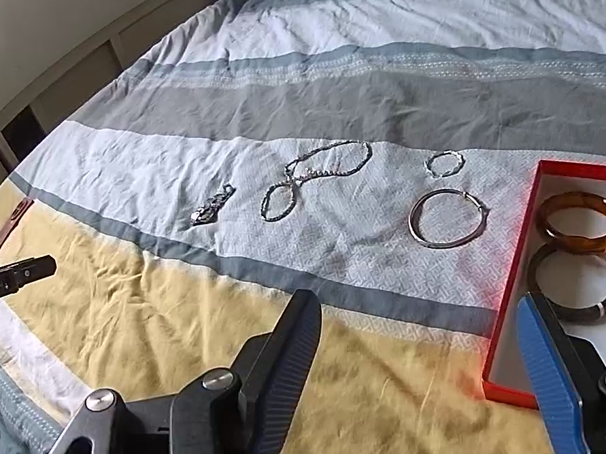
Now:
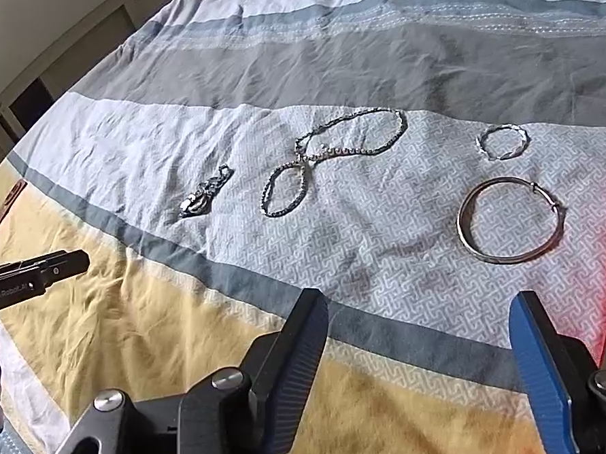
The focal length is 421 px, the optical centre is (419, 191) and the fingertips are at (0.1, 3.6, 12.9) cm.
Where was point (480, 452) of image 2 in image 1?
[426, 373]
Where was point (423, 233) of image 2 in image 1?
[384, 229]
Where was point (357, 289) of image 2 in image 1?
[336, 268]
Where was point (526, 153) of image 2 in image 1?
[461, 171]
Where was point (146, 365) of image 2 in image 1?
[169, 335]
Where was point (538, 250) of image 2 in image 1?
[467, 238]
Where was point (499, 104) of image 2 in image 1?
[443, 135]
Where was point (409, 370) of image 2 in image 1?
[374, 319]
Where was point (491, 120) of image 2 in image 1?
[436, 148]
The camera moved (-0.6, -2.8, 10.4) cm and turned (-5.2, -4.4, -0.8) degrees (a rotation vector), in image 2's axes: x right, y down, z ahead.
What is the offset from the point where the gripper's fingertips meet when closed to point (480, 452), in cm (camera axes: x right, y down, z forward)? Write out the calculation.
Match in image 1: (426, 373)
Lens distortion: too large to triangulate
Depth by eye ≈ 17.8 cm
Right of the camera ≈ 3.0 cm
Down from the camera ≈ 13.0 cm
From the fingertips = (right, down, depth) - fingertips = (3.0, 13.0, 17.8) - (0.1, 3.6, 12.9) = (2.9, 9.4, 4.9) cm
Between the fingers? no
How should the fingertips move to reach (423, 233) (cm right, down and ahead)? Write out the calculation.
Match in image 1: (384, 229)
Lens distortion: small
Without the rotation = (384, 229) rotated by (5.2, 4.4, 0.8) degrees = (416, 190)
Shift in y = 190 - 233 = -43 px
Pixels from centre = 190 - 191 = -1 px
Depth = (focal length × move down - pixels from centre × move ahead) / shift = (421 × (-2.8) - (-1) × 10.4) / (-43) = (-1178.8 - (-10.4)) / (-43) = -1168.4 / (-43) = 27.2 cm
Right of the camera = (x - centre x) × depth / focal length = (423 - 419) × 27.2 / 421 = 0.3 cm
Down from the camera = (y - centre y) × depth / focal length = (233 - 191) × 27.2 / 421 = 2.7 cm
From the fingertips = (right, down, depth) - fingertips = (0.3, 2.7, 27.2) - (0.1, 3.6, 12.9) = (0.2, -0.9, 14.3) cm
Between the fingers? no
